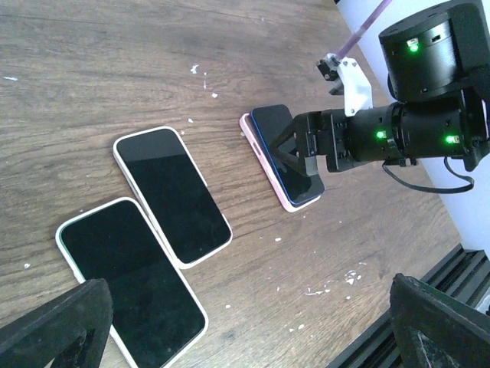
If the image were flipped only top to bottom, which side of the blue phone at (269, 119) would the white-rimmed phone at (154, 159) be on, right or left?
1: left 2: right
1
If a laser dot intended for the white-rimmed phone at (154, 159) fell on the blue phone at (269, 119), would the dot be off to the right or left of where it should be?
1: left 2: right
2
